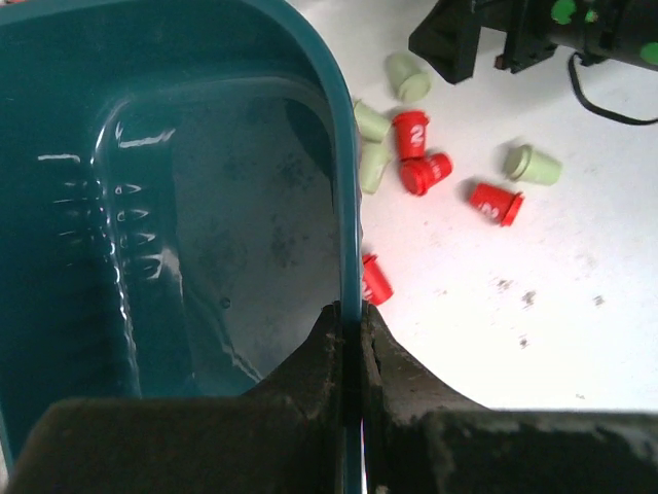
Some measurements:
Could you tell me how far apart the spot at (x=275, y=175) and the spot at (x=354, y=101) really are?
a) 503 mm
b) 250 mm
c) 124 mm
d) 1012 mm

b

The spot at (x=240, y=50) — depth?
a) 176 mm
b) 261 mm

a

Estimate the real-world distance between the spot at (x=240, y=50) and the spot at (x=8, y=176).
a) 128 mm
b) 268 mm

a

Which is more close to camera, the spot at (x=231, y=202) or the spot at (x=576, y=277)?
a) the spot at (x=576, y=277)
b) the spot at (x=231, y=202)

b

